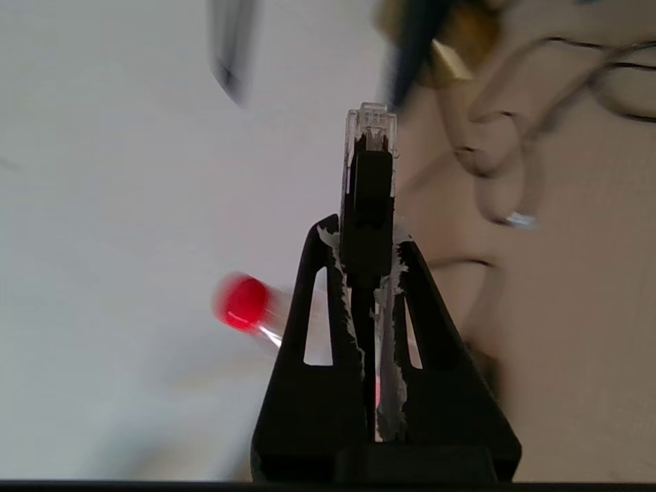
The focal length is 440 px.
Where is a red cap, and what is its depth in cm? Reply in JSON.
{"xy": [244, 294], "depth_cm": 26.0}
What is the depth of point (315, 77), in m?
0.501
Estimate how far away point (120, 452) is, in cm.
40.8
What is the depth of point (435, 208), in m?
0.469
